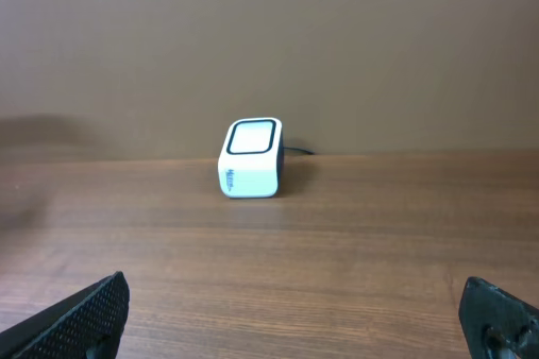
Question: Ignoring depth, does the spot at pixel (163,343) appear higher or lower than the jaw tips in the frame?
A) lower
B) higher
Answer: A

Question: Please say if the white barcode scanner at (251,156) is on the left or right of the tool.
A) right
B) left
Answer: B

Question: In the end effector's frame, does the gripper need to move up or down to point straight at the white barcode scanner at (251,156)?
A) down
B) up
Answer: A

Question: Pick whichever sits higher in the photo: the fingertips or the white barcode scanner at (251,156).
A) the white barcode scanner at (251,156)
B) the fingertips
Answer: A

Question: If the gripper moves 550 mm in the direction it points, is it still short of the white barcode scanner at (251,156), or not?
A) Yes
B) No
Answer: B

